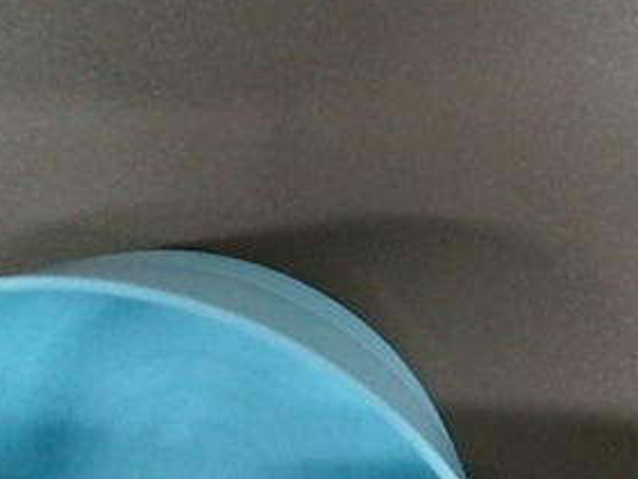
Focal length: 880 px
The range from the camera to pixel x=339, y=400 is 15.7cm.
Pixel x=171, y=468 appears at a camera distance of 16.6cm.
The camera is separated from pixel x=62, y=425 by 16.7cm.
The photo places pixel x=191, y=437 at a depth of 16.3cm.
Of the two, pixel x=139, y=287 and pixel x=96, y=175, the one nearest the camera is pixel x=139, y=287.
